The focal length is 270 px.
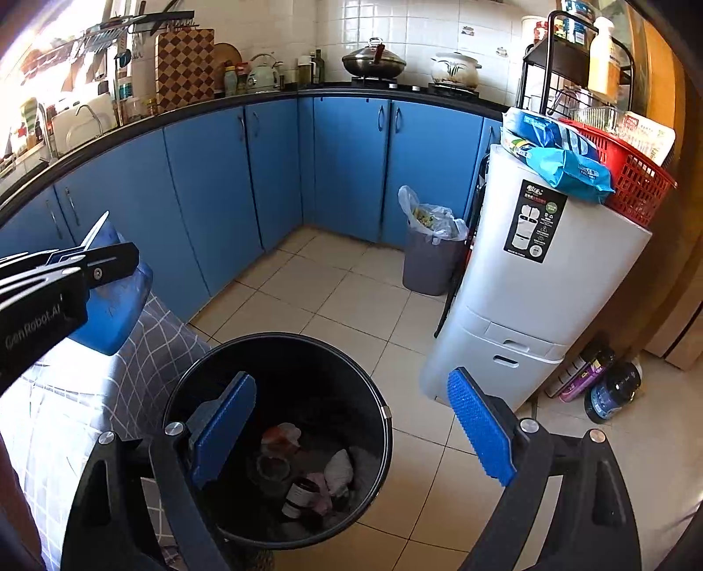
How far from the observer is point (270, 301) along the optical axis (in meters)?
1.07

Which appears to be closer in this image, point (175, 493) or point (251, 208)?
point (175, 493)

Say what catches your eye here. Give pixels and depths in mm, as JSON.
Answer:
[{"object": "black trash bin", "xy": [281, 439], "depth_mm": 398}, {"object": "white label", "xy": [301, 496], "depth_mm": 312}]

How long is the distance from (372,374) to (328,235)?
0.86 metres

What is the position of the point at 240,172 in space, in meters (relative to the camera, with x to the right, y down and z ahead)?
(-0.431, -0.493, 0.910)

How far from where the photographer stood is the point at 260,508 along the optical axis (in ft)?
0.99

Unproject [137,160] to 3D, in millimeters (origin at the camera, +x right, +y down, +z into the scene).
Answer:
(-601, -389, 505)

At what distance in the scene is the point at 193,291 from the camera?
2.962ft

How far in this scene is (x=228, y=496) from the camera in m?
0.27

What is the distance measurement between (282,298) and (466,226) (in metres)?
0.78

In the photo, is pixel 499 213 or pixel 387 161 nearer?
pixel 499 213

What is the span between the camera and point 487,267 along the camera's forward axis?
0.47 m

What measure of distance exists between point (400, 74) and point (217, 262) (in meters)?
1.30

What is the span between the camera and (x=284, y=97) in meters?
0.92

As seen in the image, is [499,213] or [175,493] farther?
[499,213]

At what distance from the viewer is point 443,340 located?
67.4 cm

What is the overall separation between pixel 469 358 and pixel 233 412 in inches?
24.79

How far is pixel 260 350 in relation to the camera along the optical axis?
0.932ft
